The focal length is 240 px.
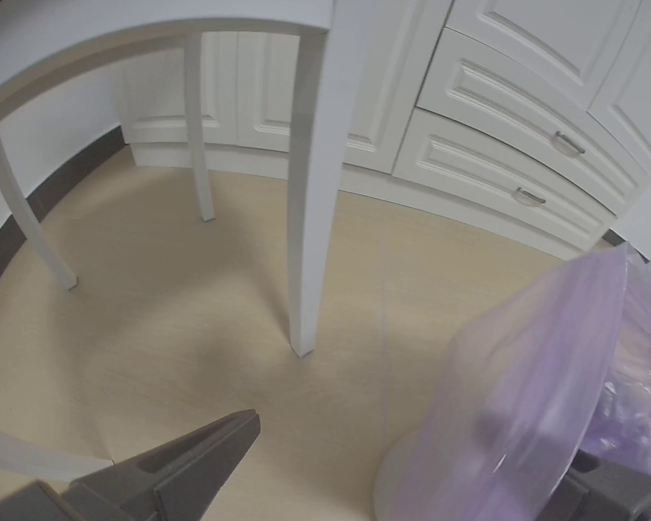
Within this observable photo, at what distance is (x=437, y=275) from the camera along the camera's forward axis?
0.484 m

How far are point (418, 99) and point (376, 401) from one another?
1.928 ft

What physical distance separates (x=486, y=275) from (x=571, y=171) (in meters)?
0.399

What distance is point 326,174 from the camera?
145 mm

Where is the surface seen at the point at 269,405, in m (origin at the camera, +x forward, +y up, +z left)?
(0.277, -0.185, 0.079)

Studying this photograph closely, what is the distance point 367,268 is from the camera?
1.550 feet

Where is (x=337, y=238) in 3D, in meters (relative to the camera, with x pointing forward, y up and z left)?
(0.525, 0.047, -0.026)

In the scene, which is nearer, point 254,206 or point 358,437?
point 358,437

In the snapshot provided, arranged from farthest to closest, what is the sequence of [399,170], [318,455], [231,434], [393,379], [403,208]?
1. [403,208]
2. [399,170]
3. [393,379]
4. [318,455]
5. [231,434]

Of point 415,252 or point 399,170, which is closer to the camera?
point 415,252

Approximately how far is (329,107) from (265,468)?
0.348m

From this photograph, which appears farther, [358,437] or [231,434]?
[358,437]

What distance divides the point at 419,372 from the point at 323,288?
217 mm

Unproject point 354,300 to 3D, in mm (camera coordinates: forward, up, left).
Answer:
(413, -69, -49)

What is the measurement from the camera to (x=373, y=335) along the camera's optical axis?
36.7 centimetres

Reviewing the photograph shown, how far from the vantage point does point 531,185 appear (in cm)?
50.3

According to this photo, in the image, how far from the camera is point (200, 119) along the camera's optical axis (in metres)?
0.370

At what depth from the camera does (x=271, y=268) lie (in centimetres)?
44.5

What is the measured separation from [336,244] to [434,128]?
35.3 cm

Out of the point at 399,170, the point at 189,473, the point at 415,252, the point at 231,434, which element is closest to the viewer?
the point at 189,473

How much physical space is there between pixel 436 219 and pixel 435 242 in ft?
0.368

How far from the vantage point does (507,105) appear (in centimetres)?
39.5

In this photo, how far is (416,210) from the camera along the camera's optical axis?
2.167 feet
